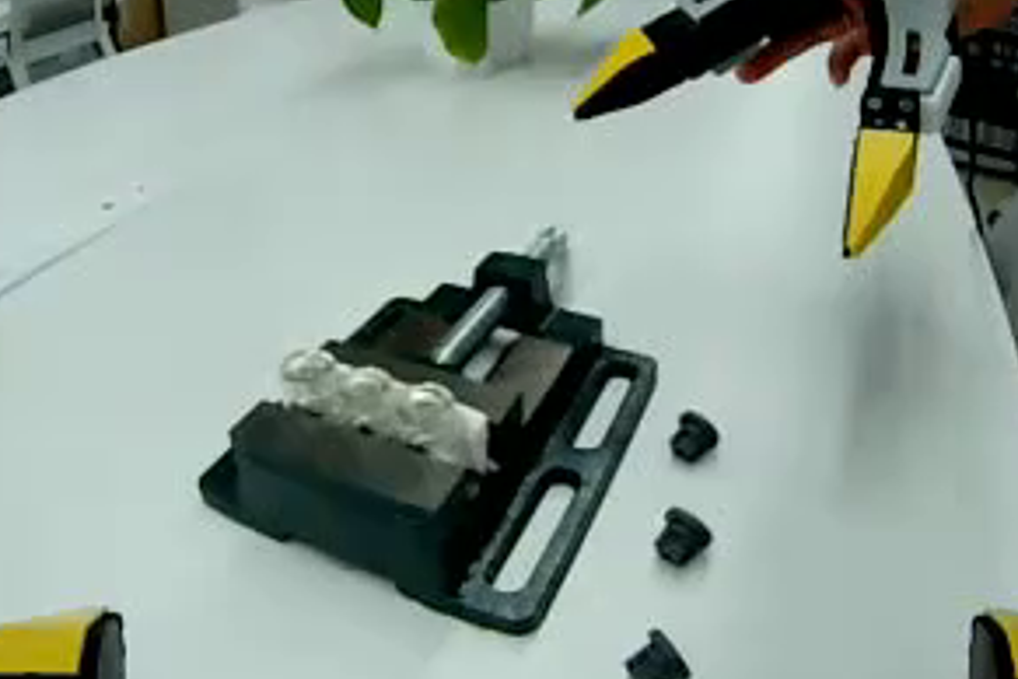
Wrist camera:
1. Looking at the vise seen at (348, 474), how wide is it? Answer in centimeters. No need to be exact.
Around 11 centimeters across.
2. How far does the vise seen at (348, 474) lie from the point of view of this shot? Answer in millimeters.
209 millimeters from the camera.
